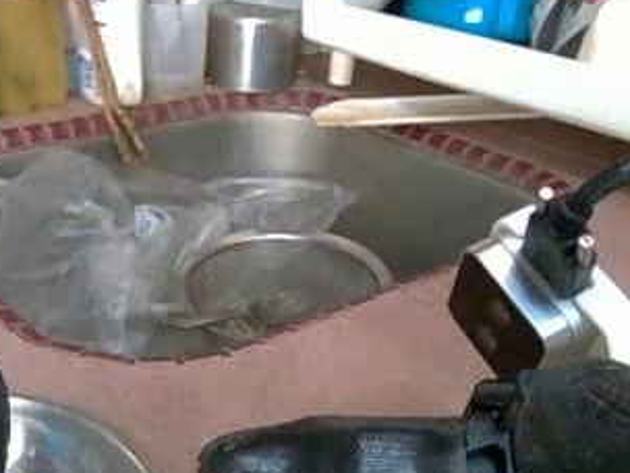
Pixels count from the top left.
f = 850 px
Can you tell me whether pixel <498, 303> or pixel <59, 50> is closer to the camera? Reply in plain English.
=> Should be pixel <498, 303>.
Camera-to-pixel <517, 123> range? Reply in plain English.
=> Depth: 29.0 in.
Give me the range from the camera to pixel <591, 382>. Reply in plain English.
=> 3.8 in.
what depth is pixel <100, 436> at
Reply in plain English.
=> Its depth is about 10.9 in.
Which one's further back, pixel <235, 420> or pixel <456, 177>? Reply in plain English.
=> Pixel <456, 177> is the more distant one.
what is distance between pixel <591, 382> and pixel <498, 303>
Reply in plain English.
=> Around 6.6 in, point to point.
